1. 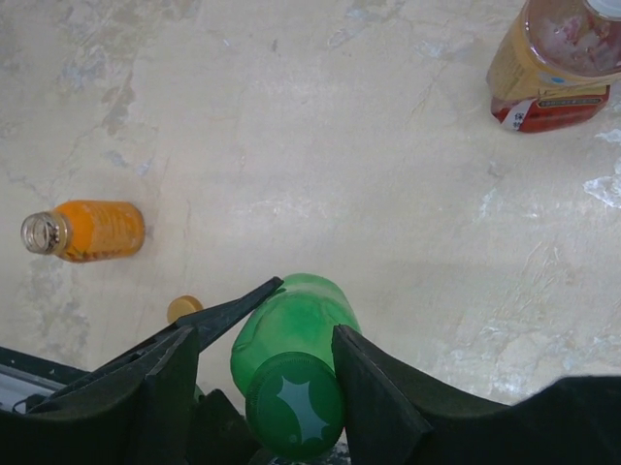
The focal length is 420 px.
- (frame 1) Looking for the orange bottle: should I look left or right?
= left
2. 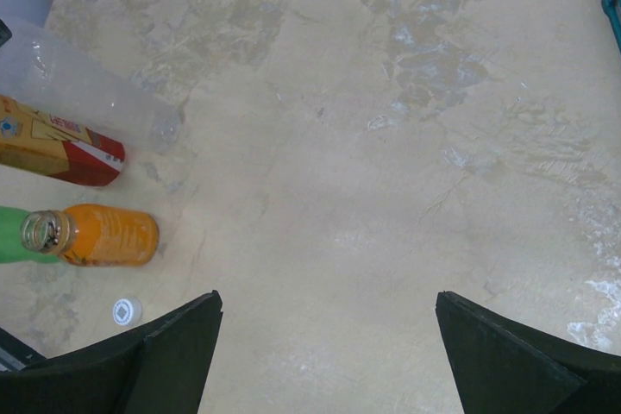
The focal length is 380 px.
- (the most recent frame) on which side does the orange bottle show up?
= left
